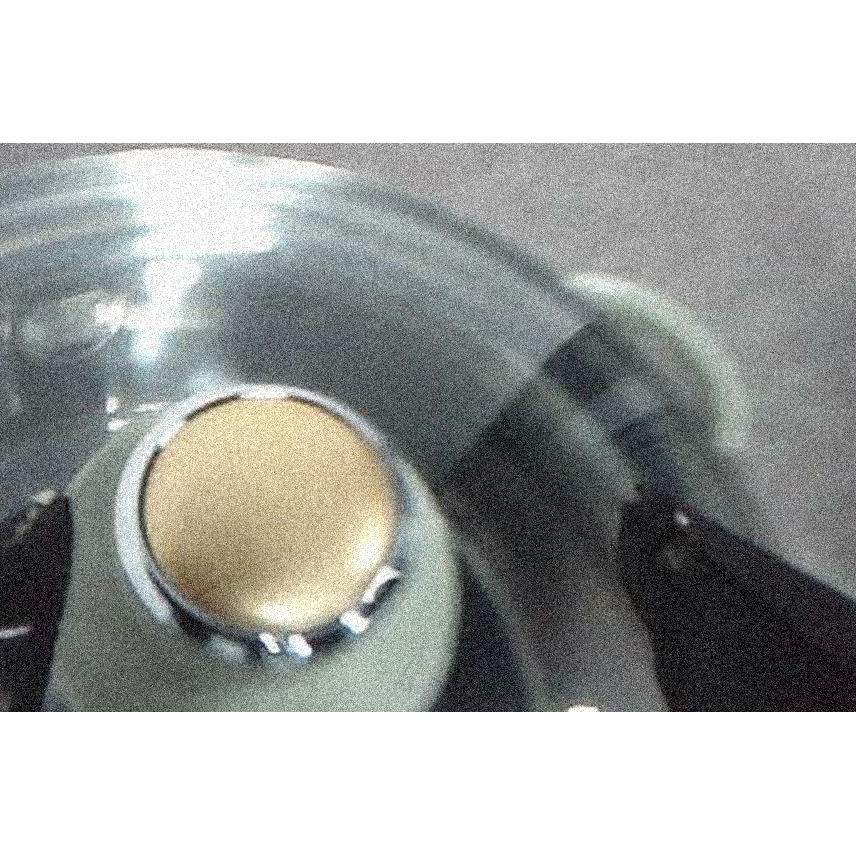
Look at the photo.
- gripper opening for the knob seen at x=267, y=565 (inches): 1.5
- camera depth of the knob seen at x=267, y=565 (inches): 6.1
